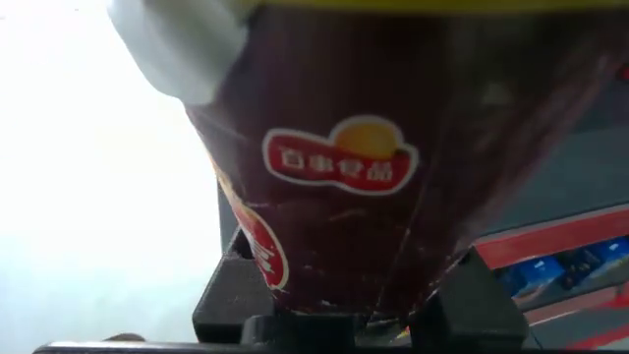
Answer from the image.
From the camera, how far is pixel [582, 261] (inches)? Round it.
17
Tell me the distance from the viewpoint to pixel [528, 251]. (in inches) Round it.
16
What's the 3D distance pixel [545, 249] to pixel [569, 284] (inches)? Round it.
4
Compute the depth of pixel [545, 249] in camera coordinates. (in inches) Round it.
16
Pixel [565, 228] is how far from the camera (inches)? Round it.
16
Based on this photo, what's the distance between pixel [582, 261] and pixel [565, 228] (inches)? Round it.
3
